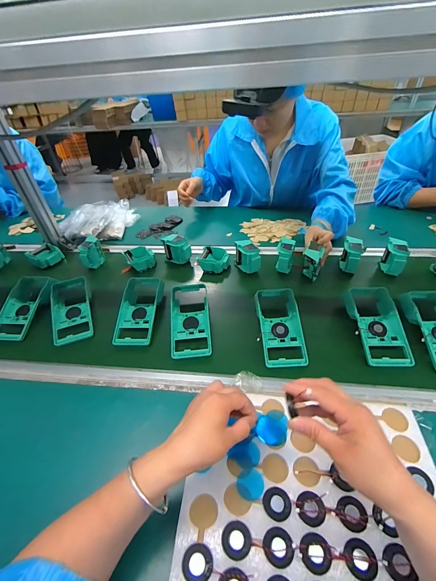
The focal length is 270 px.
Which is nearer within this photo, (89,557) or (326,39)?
(326,39)

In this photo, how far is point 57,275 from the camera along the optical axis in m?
0.865

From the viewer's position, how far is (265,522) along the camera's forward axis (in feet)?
1.081

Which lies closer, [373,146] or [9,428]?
[9,428]

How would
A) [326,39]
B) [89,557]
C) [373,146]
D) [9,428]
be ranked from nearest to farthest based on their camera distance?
1. [326,39]
2. [89,557]
3. [9,428]
4. [373,146]

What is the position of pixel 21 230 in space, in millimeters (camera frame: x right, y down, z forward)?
(-752, -231, 1050)

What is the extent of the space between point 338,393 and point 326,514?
0.165 m

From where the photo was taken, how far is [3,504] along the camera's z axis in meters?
0.436

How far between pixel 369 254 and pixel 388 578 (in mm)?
681

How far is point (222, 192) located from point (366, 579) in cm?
114.5

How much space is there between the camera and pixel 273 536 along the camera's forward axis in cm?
32.0

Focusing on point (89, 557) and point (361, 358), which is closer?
point (89, 557)

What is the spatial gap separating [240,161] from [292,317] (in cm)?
65.7

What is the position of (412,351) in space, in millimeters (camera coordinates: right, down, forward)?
(375, 118, 527)

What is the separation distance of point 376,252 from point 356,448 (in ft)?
2.182

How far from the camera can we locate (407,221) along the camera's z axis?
93.6 cm

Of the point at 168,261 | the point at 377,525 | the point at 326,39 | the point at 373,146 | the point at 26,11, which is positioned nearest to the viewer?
the point at 26,11

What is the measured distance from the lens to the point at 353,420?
260 mm

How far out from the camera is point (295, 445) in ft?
1.278

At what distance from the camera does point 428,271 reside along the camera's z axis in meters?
0.727

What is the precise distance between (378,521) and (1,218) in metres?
1.447

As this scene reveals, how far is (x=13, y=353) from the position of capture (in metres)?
0.641

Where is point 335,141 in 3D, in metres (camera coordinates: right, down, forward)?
(0.371, -0.470, 0.864)
